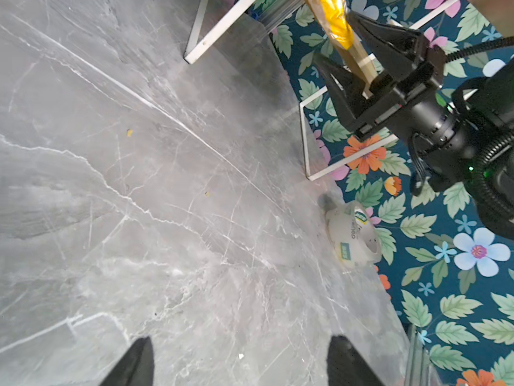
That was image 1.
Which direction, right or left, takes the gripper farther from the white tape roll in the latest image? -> left
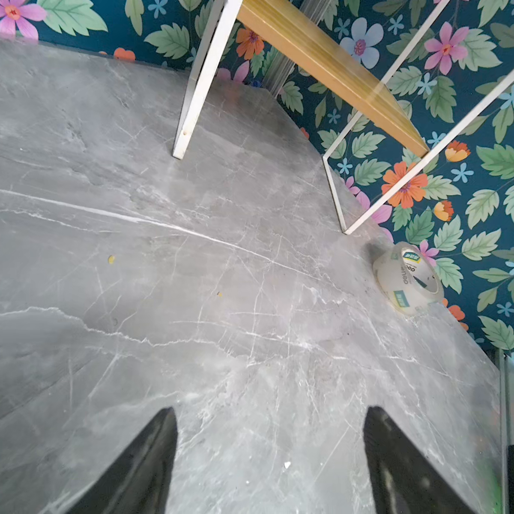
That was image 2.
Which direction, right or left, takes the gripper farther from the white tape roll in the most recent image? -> left
